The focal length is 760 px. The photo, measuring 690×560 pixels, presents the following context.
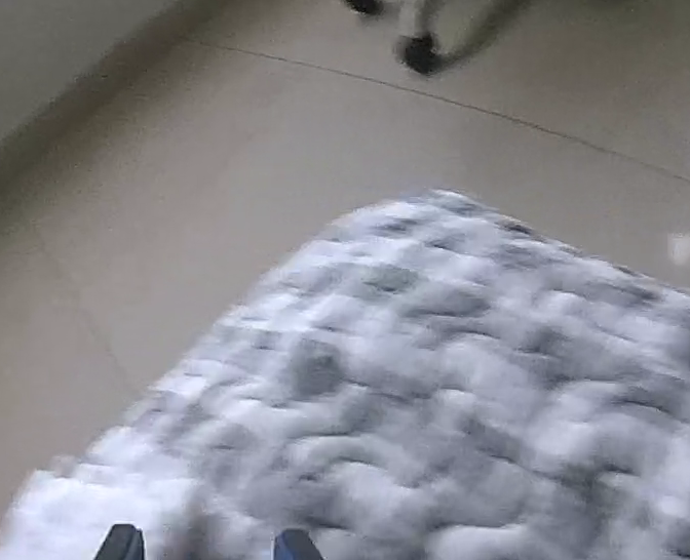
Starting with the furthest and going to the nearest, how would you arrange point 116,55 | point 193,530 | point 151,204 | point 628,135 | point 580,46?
1. point 116,55
2. point 151,204
3. point 580,46
4. point 628,135
5. point 193,530

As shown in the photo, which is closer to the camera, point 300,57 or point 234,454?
point 234,454

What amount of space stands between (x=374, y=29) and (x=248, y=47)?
0.344 metres

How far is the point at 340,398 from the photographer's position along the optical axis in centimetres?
20.3

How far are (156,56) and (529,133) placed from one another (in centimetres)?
121.3

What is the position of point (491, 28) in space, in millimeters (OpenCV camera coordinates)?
(240, -396, 1149)

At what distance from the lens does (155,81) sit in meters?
1.722

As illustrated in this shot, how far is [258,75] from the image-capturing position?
4.732 ft

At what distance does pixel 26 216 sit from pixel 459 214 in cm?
145.2

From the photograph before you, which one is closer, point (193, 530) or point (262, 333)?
point (193, 530)

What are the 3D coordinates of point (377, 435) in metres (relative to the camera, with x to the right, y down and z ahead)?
(0.009, 0.039, 0.190)

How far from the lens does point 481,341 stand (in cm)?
19.9

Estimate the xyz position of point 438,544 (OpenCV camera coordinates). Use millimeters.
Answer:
(22, 58, 162)

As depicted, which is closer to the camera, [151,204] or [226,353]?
[226,353]

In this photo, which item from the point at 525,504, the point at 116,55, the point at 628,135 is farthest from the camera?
the point at 116,55

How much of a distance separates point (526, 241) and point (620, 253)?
21.30 inches

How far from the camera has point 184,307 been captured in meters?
1.017

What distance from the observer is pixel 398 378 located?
200 mm

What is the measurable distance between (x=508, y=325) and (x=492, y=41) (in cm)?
100.6

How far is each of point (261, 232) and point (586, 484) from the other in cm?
92.1

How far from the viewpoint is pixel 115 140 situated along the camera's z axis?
1577mm

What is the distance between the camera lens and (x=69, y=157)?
5.404 feet

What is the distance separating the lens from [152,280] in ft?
3.616
